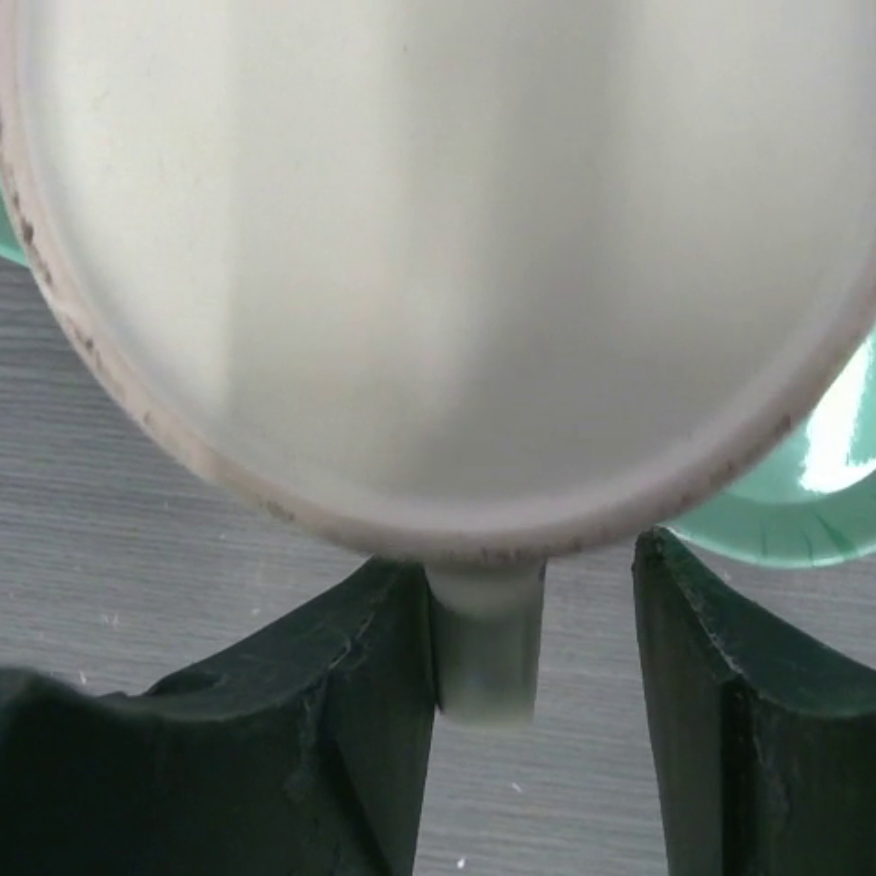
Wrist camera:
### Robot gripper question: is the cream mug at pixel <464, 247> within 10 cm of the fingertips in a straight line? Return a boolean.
True

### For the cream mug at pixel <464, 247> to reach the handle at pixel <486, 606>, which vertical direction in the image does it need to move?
down

